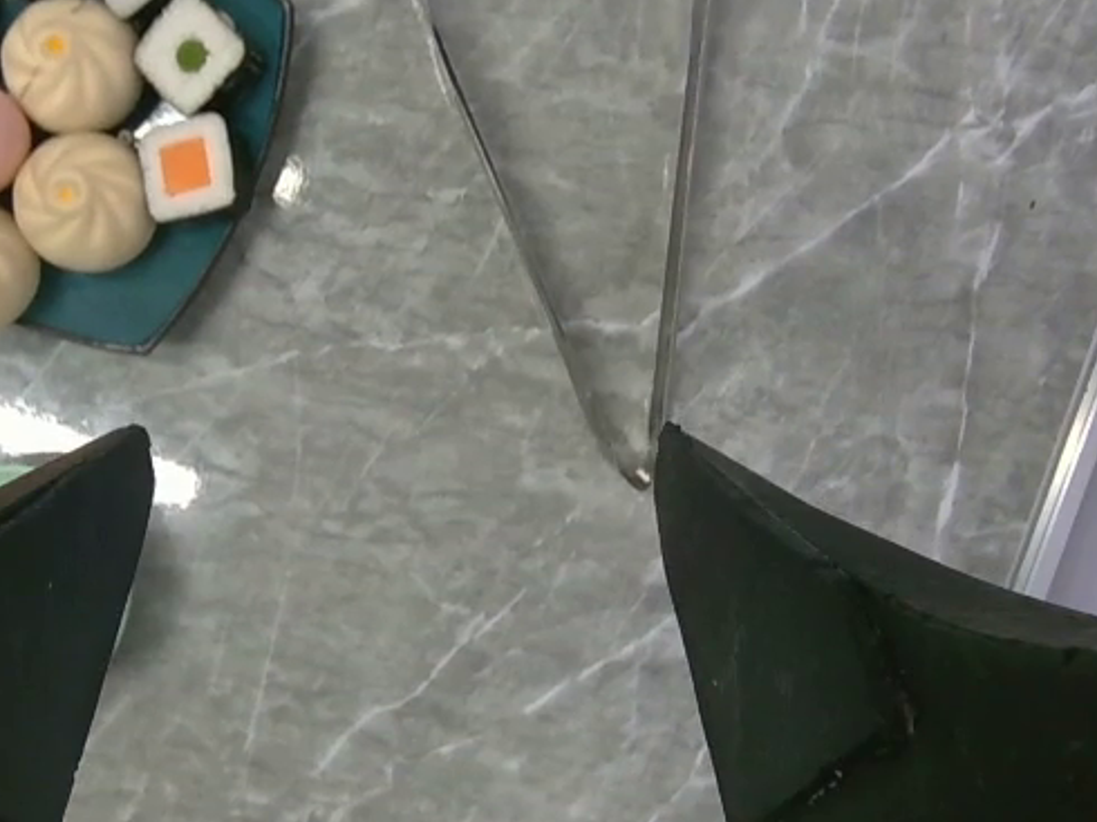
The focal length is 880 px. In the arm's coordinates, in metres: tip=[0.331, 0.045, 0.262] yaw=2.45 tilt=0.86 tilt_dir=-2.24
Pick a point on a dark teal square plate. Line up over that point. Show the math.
Dark teal square plate: at (126, 310)
Spot straight below the gripper: (442, 371)
Error right in the picture ≈ -0.137 m
Error up in the picture ≈ 0.028 m
Picture right, in the arm's axes = (cos(yaw), sin(yaw)) = (cos(2.45), sin(2.45)) = (-0.770, 0.638)
Picture up, in the arm's axes = (-sin(yaw), cos(yaw)) = (-0.638, -0.770)
Move = error right · picture right + error up · picture up = -0.137 · (-0.770, 0.638) + 0.028 · (-0.638, -0.770) = (0.088, -0.109) m
Goal = tip + move = (0.331, 0.045) + (0.088, -0.109) = (0.419, -0.064) m
Length of the move = √(0.088² + (-0.109)²) = 0.140 m
Already lined up (within 0.02 m)? 0.140 ≥ 0.02, so no
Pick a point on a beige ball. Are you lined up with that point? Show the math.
Beige ball: at (81, 209)
Spot straight below the gripper: (442, 371)
Error right in the picture ≈ -0.144 m
Error up in the picture ≈ 0.069 m
Picture right, in the arm's axes = (cos(yaw), sin(yaw)) = (cos(2.45), sin(2.45)) = (-0.770, 0.638)
Picture up, in the arm's axes = (-sin(yaw), cos(yaw)) = (-0.638, -0.770)
Move = error right · picture right + error up · picture up = -0.144 · (-0.770, 0.638) + 0.069 · (-0.638, -0.770) = (0.067, -0.145) m
Goal = tip + move = (0.331, 0.045) + (0.067, -0.145) = (0.398, -0.100) m
Length of the move = √(0.067² + (-0.145)²) = 0.160 m
Lined up (within 0.02 m)? 0.160 ≥ 0.02, so no
